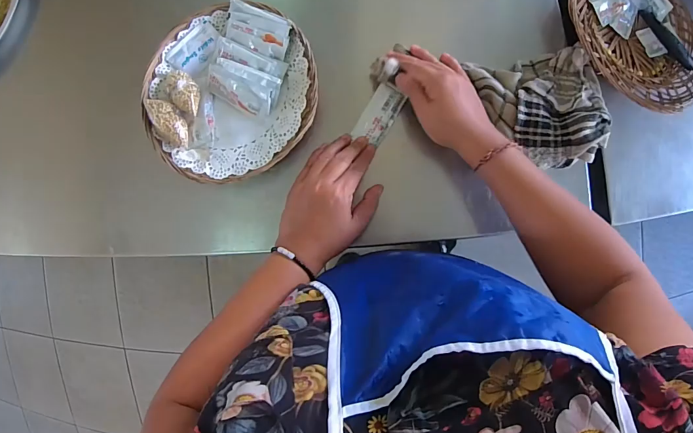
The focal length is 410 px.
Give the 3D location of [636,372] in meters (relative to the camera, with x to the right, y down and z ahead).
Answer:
(0.166, 0.097, 0.180)

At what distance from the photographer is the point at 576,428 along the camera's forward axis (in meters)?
0.163

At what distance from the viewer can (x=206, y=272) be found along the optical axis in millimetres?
1339

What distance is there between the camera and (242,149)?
43.9 cm

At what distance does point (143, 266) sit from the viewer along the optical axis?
4.453 ft

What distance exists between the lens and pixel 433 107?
0.393 m

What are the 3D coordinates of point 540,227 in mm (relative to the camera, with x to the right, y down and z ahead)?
(176, 12, 341)

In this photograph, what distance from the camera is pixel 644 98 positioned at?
1.320ft

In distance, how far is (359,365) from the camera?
0.799 ft

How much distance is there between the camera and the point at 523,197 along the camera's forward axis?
1.154ft

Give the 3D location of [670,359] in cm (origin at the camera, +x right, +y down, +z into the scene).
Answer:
(20.5, 10.0, 18.8)

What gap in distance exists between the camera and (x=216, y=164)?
43.4cm
